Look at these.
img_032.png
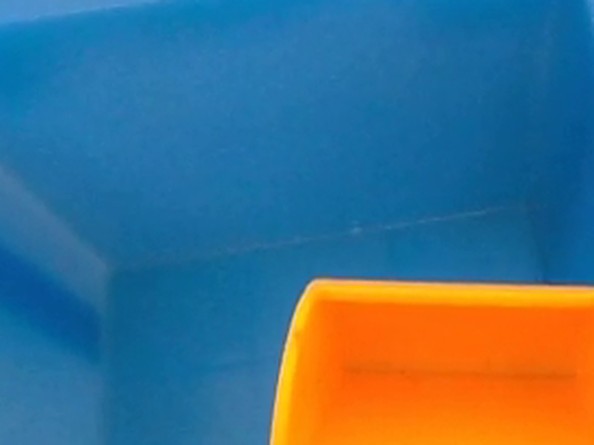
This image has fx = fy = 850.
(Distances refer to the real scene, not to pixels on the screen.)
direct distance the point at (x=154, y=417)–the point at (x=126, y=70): 10.5 centimeters
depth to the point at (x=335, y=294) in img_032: 8.1 centimeters
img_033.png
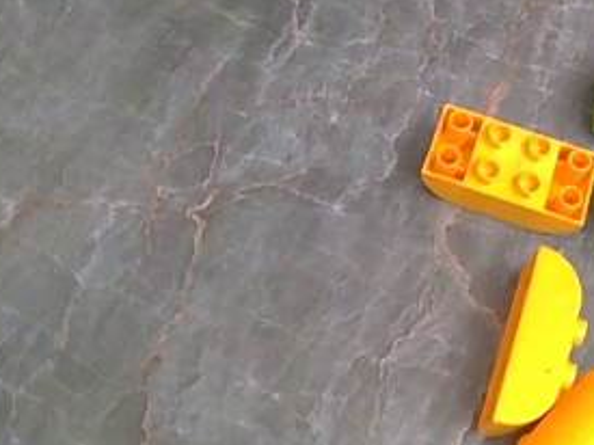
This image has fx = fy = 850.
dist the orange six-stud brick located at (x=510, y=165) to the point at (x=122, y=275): 14.9 centimeters
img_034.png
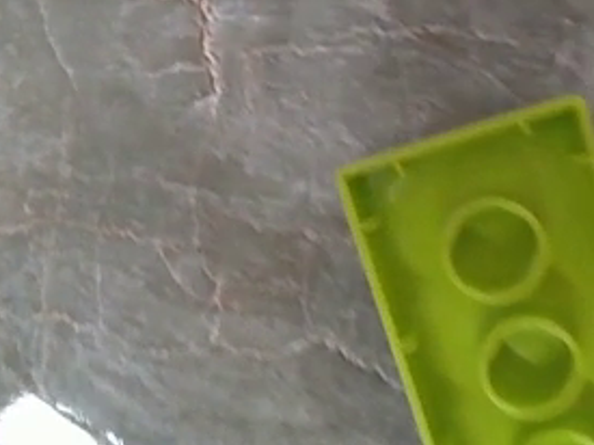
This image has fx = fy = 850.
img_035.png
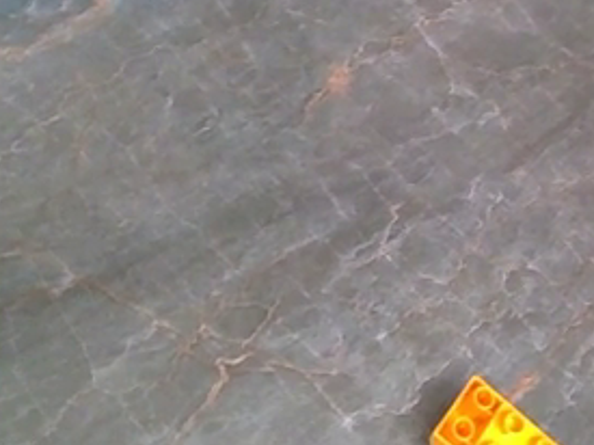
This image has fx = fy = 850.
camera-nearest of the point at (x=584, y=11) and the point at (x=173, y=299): The point at (x=173, y=299)
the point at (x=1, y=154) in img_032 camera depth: 19.7 centimeters
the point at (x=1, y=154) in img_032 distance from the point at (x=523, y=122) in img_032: 11.7 centimeters
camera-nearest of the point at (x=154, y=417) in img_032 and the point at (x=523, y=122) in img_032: The point at (x=523, y=122) in img_032
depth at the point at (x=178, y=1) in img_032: 15.9 centimeters
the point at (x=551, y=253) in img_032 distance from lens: 21.7 centimeters
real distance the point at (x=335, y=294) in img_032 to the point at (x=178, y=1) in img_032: 9.4 centimeters
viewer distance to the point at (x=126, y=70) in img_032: 17.5 centimeters
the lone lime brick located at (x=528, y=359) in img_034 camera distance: 11.7 centimeters
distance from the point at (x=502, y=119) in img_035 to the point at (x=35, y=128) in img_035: 22.0 centimeters
